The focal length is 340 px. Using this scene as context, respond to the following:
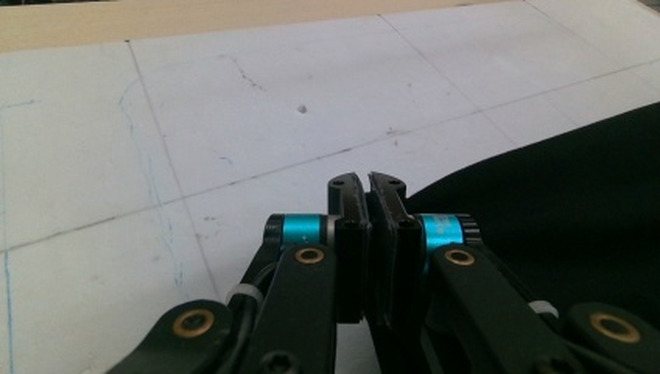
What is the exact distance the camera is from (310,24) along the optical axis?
0.871 ft

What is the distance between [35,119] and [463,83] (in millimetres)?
265

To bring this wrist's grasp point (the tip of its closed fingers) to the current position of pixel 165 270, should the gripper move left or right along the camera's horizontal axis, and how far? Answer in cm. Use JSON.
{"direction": "left", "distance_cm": 7.5}

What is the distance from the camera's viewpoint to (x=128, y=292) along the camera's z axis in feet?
0.413

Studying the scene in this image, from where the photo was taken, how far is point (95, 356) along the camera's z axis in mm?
112

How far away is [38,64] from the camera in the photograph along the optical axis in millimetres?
188

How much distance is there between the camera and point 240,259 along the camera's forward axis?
0.463 feet

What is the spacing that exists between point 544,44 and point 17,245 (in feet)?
1.333

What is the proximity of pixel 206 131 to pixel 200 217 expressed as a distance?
0.053 metres

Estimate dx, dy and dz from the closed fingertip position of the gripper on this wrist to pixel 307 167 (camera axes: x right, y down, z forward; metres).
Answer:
(-0.022, -0.016, 0.065)

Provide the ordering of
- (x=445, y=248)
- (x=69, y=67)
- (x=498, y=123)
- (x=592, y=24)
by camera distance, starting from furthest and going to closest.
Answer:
(x=592, y=24)
(x=498, y=123)
(x=69, y=67)
(x=445, y=248)

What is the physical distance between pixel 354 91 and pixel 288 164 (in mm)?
79

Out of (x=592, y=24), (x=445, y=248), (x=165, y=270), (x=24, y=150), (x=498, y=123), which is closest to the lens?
(x=445, y=248)

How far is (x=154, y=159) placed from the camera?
0.163 meters

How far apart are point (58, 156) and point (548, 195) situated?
0.248 meters

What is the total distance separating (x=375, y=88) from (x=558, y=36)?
0.238 meters

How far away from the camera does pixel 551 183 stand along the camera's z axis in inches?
7.41

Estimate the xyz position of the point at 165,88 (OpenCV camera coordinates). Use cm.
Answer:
(-9.5, -5.7, 19.5)

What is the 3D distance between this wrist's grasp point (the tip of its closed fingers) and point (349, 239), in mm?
32

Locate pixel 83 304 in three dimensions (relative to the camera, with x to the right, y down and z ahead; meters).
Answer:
(-0.089, 0.043, 0.121)

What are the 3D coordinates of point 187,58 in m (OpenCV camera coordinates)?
(-0.090, -0.081, 0.214)

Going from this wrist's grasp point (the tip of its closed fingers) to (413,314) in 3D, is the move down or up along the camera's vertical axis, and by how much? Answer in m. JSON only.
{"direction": "down", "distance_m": 0.024}

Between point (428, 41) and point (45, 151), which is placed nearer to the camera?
point (45, 151)

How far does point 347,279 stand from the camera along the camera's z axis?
0.272ft

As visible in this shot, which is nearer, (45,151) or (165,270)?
(165,270)

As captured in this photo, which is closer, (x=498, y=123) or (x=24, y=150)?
(x=24, y=150)

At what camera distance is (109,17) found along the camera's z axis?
229 mm
